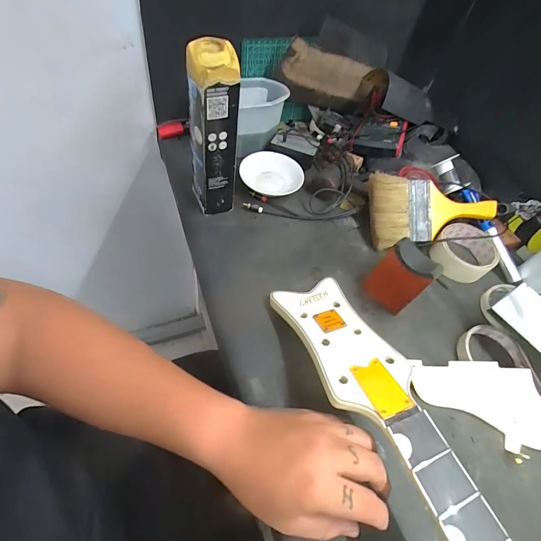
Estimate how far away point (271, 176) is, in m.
0.516
